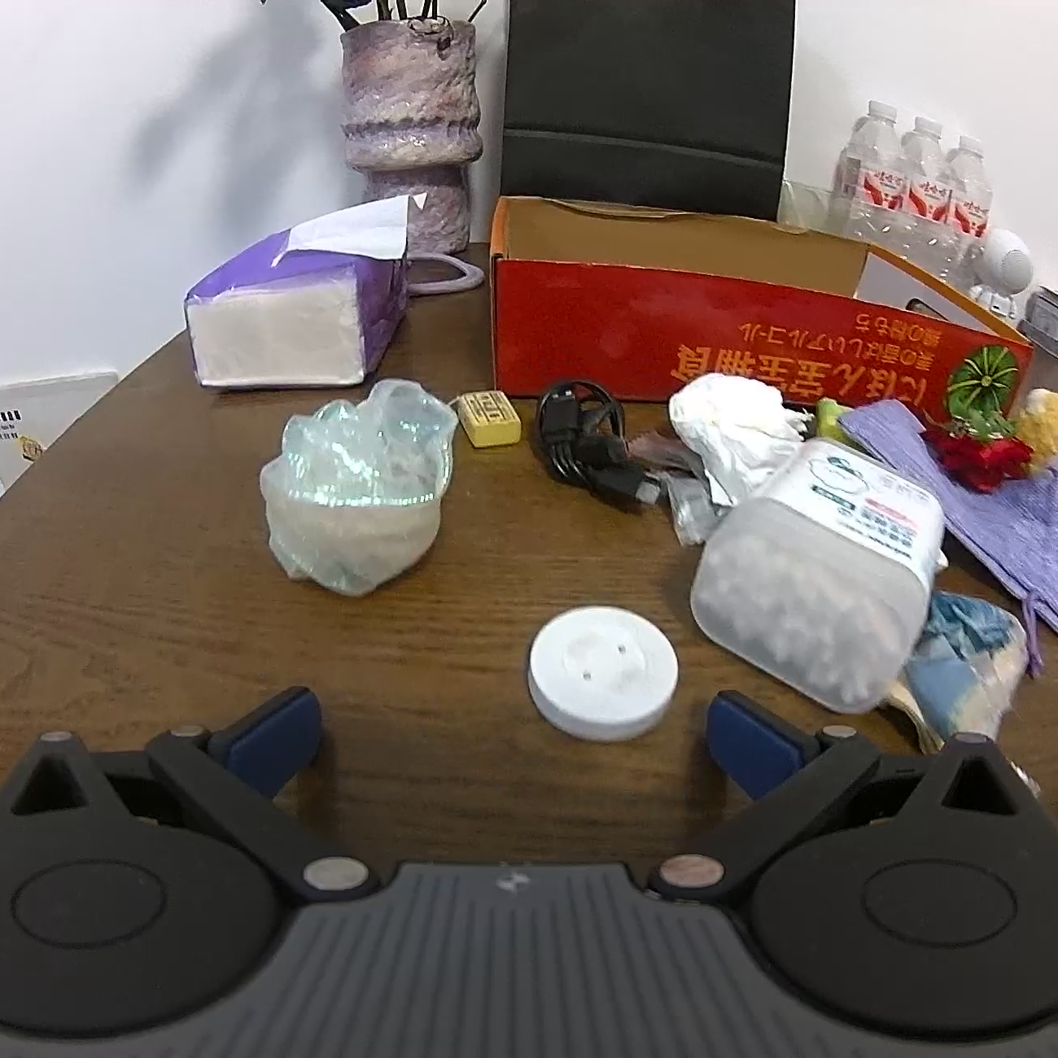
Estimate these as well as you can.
Input: I'm curious how wide the white round disc is. In millimeters, please. Roughly is fine.
Output: Approx. 42 mm
Input: Estimate how far from the lens the white round disc is. In millimeters, please. Roughly is fine.
Output: Approx. 159 mm
Input: Which is at less depth: the vase or the purple tissue pack?
Output: The purple tissue pack
Input: For my depth test, please say which of the small yellow box at (491, 417) and the cotton-swab jar is the farther object.
Output: The small yellow box
Input: camera to the open red cardboard box at (722, 341) distance pls
In millimeters, please. Roughly is fine.
Output: Approx. 273 mm
